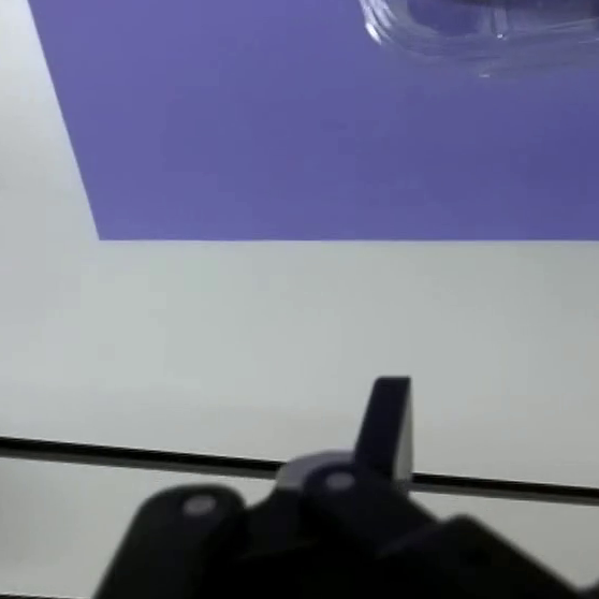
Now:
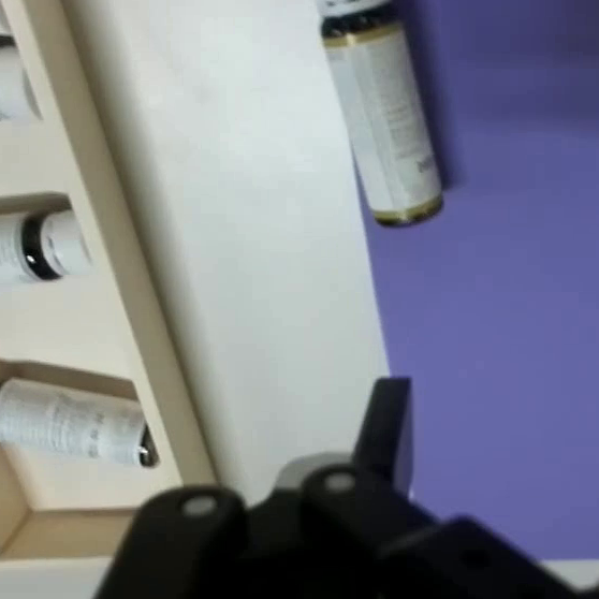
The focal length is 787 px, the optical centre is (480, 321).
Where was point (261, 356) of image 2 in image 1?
out of view
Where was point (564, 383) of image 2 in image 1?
[179, 82]
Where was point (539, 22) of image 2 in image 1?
out of view
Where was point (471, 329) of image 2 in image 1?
[102, 30]
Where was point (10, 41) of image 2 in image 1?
out of view
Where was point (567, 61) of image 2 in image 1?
out of view
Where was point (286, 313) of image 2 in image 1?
out of view
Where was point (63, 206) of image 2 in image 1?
out of view
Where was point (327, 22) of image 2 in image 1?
out of view
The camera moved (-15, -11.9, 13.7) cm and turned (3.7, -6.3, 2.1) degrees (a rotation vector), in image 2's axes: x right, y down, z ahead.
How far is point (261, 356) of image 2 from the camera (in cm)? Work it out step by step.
Match in image 1: out of view, so can't triangulate
Depth by eye ~ 30.6 cm
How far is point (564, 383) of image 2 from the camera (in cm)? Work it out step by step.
Match in image 1: (179, 82)
Lens distortion: small
Corrected for the turn = (179, 82) rotated by (-3.7, 6.3, -2.1) degrees = (272, 153)
Shift in x = 272 - 564 = -292 px
Pixels from centre = 272 - 480 = -208 px
Depth = (focal length * move right - pixels from centre * move ahead) / shift = (787 * (-15) - (-208) * 13.7) / (-292) = (-11805 - (-2849.6)) / (-292) = -8955.4 / (-292) = 30.7 cm
